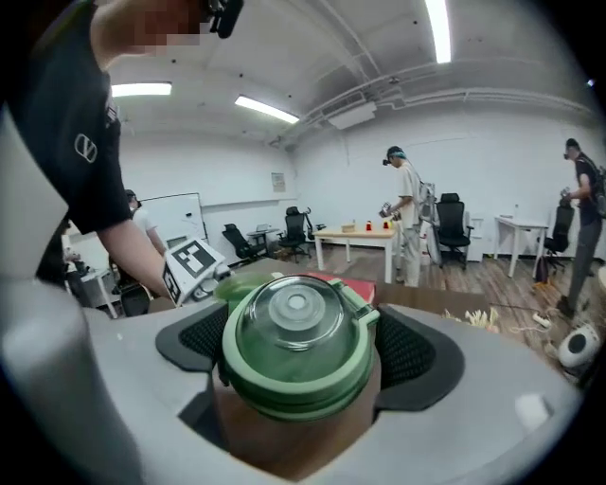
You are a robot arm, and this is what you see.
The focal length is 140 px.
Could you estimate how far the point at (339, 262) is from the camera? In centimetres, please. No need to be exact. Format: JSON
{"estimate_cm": 275}

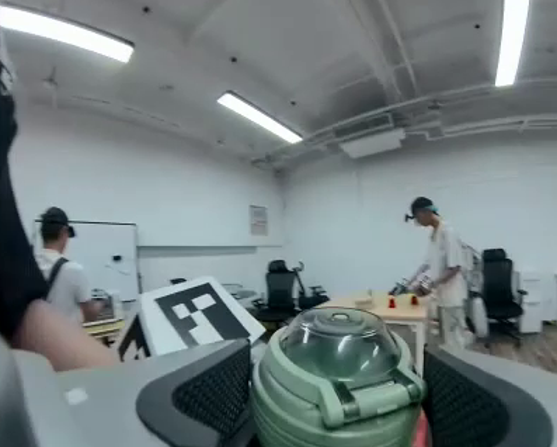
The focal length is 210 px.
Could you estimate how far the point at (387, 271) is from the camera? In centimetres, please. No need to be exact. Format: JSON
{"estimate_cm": 308}

